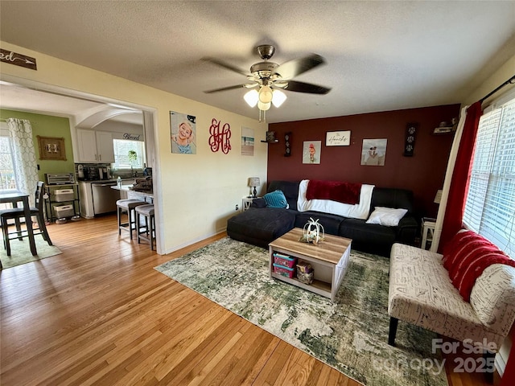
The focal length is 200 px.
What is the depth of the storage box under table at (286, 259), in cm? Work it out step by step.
Endpoints: (273, 256), (296, 262)
Real size ≈ 27.3 cm
Apparent size = √((296 − 273)² + (262 − 256)²) = 24 px
Depth = focal length × real size ÷ apparent size = 200 × 27.3 ÷ 24 = 227.5 cm
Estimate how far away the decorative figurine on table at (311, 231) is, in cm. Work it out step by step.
Endpoints: (317, 219), (311, 243)
Real size ≈ 30.3 cm
Apparent size = √((317 − 311)² + (243 − 219)²) = 25 px
Depth = focal length × real size ÷ apparent size = 200 × 30.3 ÷ 25 = 242.4 cm
